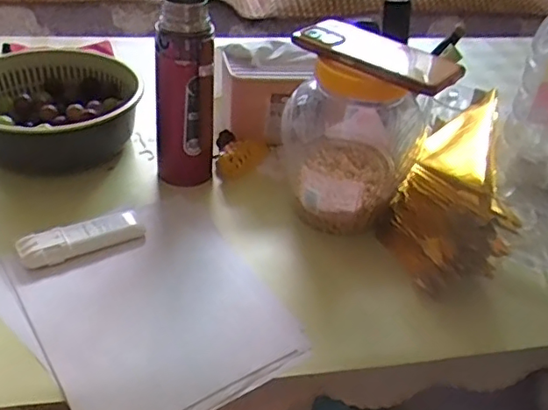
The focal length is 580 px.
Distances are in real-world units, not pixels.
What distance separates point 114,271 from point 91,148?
8.43 inches

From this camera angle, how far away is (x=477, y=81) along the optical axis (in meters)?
1.10

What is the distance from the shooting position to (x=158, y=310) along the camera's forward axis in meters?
0.54

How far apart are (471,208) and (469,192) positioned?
1.6cm

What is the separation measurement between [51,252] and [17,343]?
0.343 ft

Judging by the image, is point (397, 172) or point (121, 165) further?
point (121, 165)

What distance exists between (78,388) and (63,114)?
1.362 feet

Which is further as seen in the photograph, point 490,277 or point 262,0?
point 262,0

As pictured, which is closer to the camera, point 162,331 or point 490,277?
point 162,331

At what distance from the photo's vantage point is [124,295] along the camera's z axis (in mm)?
546

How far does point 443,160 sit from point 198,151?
275 millimetres

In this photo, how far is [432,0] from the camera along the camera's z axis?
170.5cm

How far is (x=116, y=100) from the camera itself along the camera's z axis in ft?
2.60

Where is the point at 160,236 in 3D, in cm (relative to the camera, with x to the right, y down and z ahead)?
(-12.3, 3.4, 62.1)

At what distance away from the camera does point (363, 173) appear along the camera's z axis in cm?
65.2

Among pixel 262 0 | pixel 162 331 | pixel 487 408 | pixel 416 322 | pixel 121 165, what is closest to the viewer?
pixel 162 331

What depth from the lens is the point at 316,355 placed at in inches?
20.29

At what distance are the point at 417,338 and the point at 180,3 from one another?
0.41 meters

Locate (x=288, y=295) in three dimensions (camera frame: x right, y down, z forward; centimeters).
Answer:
(1.4, 8.8, 56.2)

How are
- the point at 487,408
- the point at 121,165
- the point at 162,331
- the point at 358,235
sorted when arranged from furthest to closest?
the point at 487,408, the point at 121,165, the point at 358,235, the point at 162,331

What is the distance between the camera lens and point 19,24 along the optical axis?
4.608ft

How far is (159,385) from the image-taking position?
0.47 m

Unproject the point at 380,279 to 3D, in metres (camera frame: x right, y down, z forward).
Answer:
(0.110, 0.077, 0.595)
